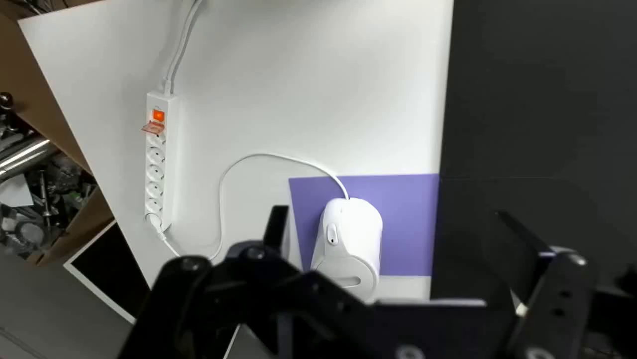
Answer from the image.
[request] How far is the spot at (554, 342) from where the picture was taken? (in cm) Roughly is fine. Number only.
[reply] 7
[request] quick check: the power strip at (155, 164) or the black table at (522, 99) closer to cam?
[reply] black table
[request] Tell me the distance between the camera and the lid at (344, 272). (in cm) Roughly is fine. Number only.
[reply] 62
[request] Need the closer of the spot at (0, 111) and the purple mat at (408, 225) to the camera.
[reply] purple mat at (408, 225)
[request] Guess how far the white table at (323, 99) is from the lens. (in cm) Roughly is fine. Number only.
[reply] 68
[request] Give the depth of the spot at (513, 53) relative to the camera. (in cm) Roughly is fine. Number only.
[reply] 60
